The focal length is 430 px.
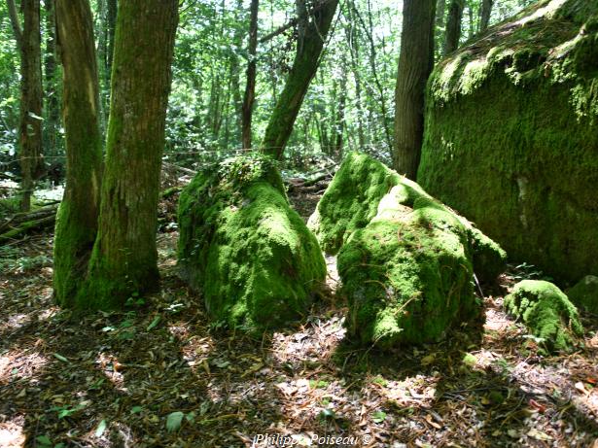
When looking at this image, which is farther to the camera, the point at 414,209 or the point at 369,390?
the point at 414,209

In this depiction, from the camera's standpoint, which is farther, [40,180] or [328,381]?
[40,180]

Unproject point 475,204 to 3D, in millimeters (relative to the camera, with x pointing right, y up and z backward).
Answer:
(2025, 223, -4903)

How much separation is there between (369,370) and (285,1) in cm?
1520

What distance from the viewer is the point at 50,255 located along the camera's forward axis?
6.63m

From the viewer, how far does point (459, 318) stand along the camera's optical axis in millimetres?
3663

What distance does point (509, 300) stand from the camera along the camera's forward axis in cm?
373

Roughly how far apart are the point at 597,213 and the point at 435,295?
1.77 meters

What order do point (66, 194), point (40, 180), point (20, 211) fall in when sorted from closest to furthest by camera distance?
1. point (66, 194)
2. point (20, 211)
3. point (40, 180)

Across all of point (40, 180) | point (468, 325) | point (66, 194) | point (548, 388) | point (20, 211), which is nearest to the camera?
point (548, 388)

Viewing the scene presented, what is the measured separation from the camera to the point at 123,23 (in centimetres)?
408

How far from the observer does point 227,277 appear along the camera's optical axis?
14.0 feet

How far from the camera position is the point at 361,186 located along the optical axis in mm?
5371

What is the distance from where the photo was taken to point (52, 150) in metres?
11.8

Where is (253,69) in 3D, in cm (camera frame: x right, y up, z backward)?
(-105, 357, -1006)

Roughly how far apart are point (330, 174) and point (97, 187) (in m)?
5.65

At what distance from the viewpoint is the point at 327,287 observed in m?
4.40

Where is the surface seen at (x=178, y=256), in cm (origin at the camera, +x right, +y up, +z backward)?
(-141, -38, -516)

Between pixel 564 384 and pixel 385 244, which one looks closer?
pixel 564 384

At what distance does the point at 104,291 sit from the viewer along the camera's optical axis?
4524 millimetres

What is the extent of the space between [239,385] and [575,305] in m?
2.95

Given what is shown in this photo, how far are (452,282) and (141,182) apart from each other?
3.07 meters

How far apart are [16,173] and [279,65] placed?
8.40 meters
